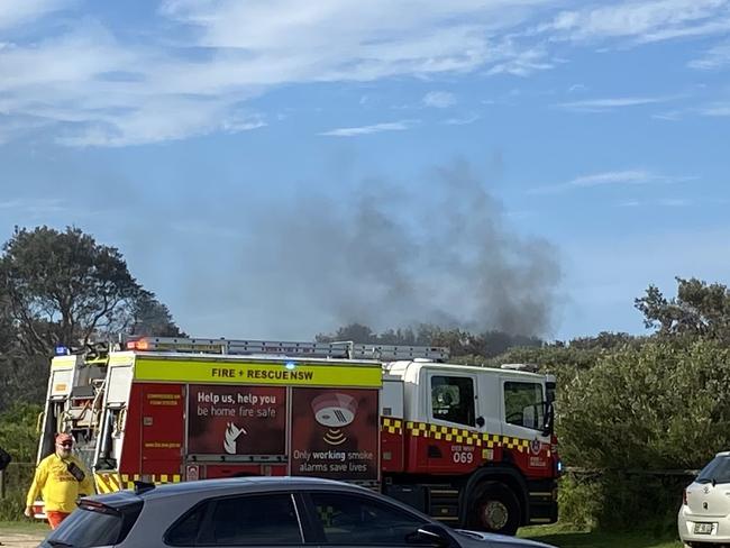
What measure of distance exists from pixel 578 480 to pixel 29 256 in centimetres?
4237

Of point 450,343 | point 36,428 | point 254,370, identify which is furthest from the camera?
point 450,343

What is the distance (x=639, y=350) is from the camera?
75.8 feet

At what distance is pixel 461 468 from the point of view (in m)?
20.3

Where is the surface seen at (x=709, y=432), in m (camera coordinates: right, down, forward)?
(5.35, 2.47, 20.86)

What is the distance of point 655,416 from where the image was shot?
2139cm

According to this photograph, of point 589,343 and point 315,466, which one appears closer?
point 315,466

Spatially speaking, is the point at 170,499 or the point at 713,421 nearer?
the point at 170,499

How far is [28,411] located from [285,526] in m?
22.0

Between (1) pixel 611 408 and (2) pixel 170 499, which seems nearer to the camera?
(2) pixel 170 499

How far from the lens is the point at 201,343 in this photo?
19.4m

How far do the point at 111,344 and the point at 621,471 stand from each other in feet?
27.6

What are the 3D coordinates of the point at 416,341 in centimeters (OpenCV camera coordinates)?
(213, 284, 5606)

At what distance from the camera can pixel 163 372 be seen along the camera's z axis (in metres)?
18.4

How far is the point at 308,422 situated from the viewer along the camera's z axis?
63.2 ft

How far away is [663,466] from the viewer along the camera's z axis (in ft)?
69.6

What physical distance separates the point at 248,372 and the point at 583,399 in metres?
6.28

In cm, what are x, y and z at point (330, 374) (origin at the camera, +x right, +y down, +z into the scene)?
(-50, 147, 1956)

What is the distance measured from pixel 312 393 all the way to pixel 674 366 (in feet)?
21.0

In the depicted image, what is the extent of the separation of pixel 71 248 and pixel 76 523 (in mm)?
53442

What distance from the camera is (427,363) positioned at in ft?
67.3

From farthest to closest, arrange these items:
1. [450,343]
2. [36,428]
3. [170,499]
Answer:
1. [450,343]
2. [36,428]
3. [170,499]

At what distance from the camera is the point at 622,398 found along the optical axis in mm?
21938
